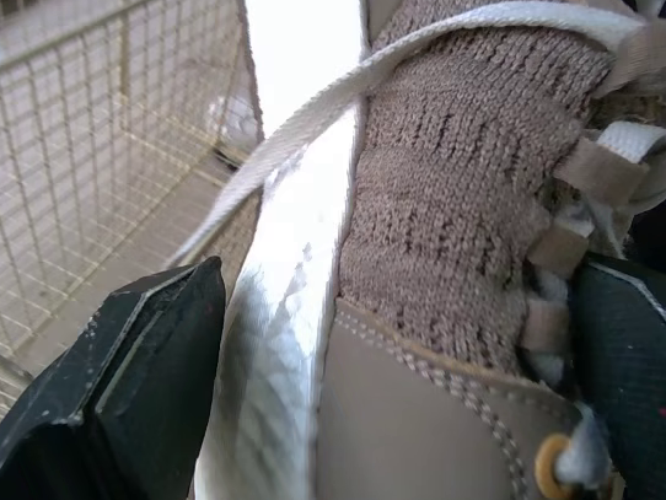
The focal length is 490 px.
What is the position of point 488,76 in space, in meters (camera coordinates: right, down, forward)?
(0.027, -0.030, 0.083)

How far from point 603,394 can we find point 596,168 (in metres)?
0.04

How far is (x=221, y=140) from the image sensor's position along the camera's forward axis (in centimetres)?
40.3

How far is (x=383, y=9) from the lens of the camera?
9.6 cm

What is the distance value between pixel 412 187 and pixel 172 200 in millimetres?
310

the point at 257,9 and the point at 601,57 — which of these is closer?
the point at 601,57

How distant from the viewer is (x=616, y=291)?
7.7 cm

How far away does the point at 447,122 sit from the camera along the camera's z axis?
83 millimetres

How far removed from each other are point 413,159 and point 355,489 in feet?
0.18

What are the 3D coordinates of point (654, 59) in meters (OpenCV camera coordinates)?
(0.054, -0.032, 0.079)

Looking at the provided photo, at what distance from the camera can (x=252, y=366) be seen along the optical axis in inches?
3.60

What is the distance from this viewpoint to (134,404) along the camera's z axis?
0.06 meters

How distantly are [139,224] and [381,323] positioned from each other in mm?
299

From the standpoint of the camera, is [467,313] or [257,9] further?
[257,9]

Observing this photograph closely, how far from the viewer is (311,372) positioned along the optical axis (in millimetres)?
82

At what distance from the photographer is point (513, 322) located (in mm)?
80

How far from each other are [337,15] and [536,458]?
0.09 meters

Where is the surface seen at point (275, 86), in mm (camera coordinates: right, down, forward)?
(-13, -38, 112)

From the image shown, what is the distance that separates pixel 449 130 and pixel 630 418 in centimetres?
5.3

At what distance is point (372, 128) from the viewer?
3.64 inches
